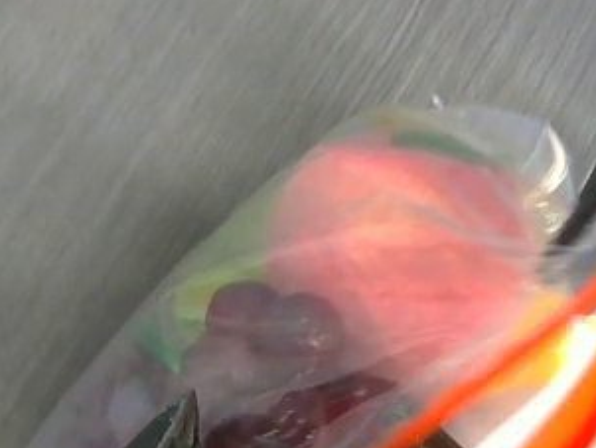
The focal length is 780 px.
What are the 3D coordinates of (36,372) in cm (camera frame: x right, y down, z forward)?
(-10.8, 6.1, 31.7)

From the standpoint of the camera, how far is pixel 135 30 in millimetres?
351

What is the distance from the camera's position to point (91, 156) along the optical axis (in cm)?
33.7

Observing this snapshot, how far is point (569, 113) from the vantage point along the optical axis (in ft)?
1.391

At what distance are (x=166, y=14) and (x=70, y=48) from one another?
0.046 meters

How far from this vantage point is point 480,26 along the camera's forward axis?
0.412 m

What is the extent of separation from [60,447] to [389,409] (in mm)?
212

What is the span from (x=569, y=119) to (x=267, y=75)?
0.170 metres

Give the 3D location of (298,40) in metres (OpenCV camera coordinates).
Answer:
(0.001, -0.086, 0.376)

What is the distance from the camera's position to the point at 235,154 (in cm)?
35.8

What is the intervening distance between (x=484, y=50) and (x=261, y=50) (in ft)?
0.397

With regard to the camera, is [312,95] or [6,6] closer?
[6,6]

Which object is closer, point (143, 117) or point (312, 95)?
point (143, 117)

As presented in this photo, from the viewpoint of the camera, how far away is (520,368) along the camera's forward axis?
12.5 centimetres

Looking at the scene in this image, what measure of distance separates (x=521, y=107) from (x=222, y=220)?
0.175 meters

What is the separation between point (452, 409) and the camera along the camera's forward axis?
12.7 centimetres

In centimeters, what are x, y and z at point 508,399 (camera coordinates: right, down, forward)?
(3.5, 2.9, 12.6)

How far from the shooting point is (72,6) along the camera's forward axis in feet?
1.126

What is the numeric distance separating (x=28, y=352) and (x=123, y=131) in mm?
102

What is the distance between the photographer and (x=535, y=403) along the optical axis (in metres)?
0.126
